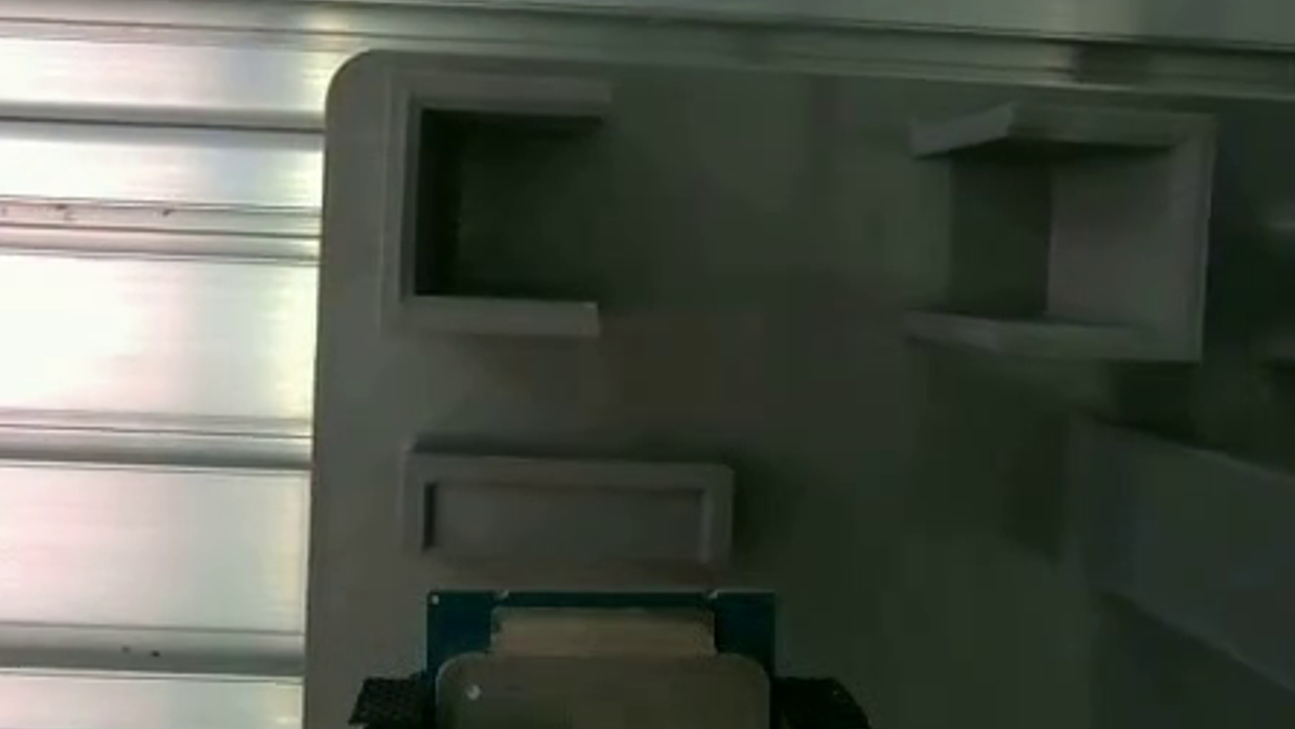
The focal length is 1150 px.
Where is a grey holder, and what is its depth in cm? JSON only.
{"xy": [1075, 204], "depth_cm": 20.3}
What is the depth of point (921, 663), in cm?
21.6
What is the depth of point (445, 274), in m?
0.204
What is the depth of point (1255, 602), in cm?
16.5
